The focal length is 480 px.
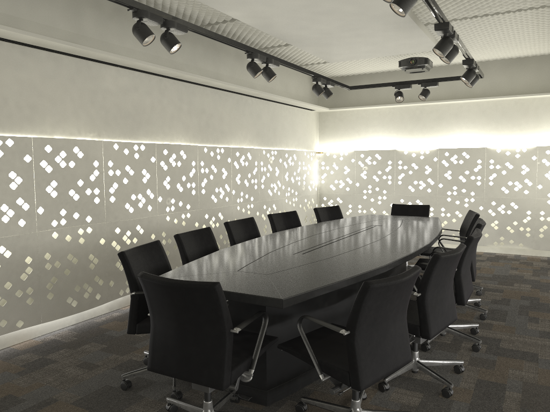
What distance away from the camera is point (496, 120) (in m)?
6.26

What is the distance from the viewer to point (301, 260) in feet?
8.92

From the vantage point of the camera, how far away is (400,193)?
6795 millimetres

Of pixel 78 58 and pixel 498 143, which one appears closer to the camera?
pixel 78 58

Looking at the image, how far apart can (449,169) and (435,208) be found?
0.57 meters

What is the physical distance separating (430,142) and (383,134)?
0.68 metres

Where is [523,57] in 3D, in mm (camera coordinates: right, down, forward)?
(3156, -1887, 6052)

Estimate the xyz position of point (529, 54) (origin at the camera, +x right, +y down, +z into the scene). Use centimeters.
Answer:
(303, -181, 568)

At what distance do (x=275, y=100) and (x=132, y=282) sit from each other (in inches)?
158

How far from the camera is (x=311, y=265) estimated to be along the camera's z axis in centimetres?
260

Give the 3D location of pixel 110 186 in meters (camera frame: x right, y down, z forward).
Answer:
(-1.33, -0.16, 3.84)

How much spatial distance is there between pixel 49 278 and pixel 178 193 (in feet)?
4.93

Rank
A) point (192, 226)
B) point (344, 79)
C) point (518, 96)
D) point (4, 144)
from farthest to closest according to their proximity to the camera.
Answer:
point (344, 79), point (518, 96), point (192, 226), point (4, 144)

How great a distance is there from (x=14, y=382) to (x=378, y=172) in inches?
218

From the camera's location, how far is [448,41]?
2981 mm

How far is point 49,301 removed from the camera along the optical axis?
3.39 metres

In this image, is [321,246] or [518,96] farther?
[518,96]

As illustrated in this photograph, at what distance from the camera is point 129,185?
4013 millimetres

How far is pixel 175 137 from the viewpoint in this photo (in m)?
4.59

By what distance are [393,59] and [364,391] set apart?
14.6 ft

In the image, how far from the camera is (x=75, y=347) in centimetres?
317

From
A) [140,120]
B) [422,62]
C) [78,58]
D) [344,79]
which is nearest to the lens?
[78,58]

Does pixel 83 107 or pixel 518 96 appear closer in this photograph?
pixel 83 107
